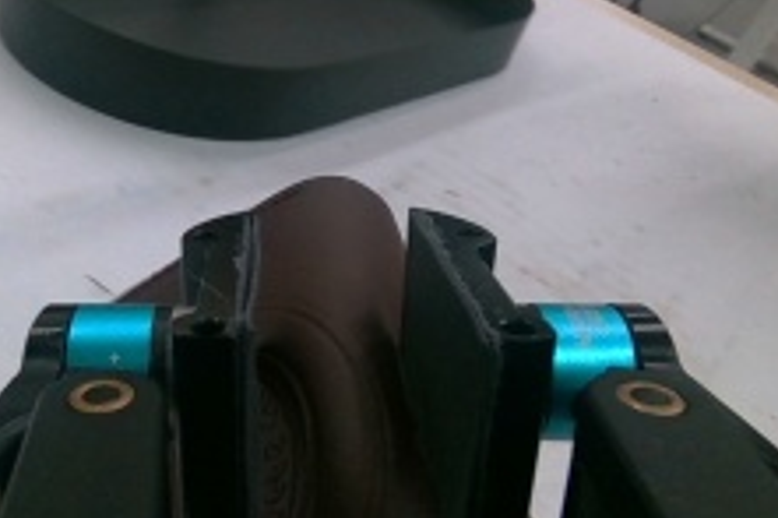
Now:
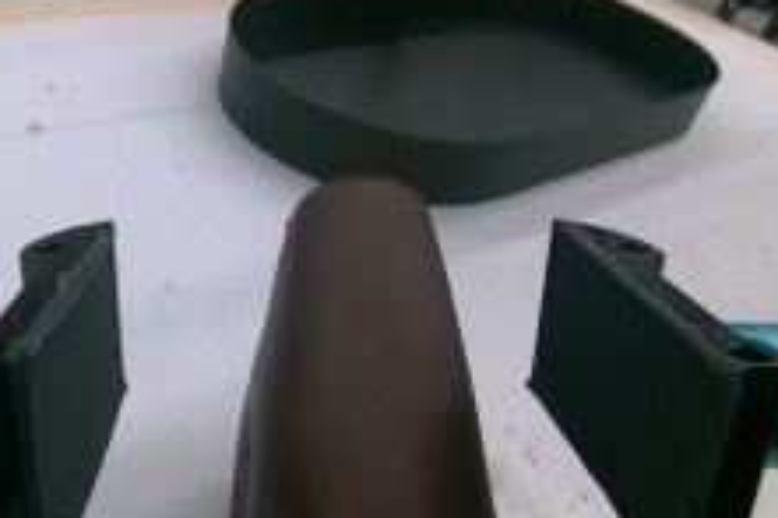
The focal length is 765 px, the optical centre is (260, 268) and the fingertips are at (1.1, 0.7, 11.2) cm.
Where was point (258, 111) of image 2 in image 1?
[39, 38]
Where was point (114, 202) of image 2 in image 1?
out of view
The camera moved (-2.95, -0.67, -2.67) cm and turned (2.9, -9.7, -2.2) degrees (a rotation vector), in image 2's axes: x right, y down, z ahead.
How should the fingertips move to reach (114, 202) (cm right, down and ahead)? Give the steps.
In image 1: out of view, so can't triangulate
Depth ≈ 26.5 cm
Right of the camera = (x − centre x) × depth ÷ focal length = (114 − 260) × 26.5 ÷ 765 = -5.1 cm
Down from the camera = (y − centre y) × depth ÷ focal length = (202 − 268) × 26.5 ÷ 765 = -2.3 cm
Offset = (right, down, depth) − fingertips = (-5.1, -2.3, 26.5) − (1.1, 0.7, 11.2) = (-6.2, -3.0, 15.3) cm
Is that point where the fingertips would close? no
